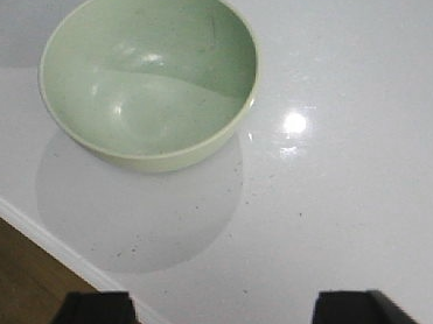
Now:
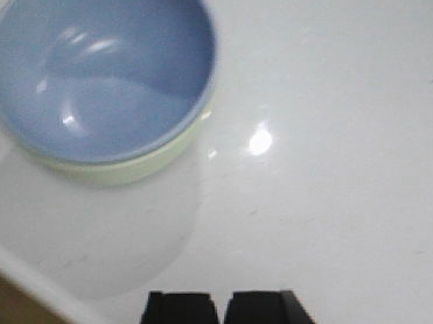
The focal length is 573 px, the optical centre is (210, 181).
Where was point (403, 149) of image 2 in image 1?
out of view
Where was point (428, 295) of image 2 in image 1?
out of view
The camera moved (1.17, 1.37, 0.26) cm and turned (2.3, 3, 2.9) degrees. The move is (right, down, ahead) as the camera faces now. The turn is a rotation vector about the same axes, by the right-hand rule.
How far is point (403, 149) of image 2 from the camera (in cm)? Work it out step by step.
Same point in image 1: out of view, so can't triangulate
Estimated depth ≈ 39.3 cm
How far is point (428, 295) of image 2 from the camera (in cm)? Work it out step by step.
Same point in image 1: out of view, so can't triangulate
Estimated depth ≈ 34.3 cm
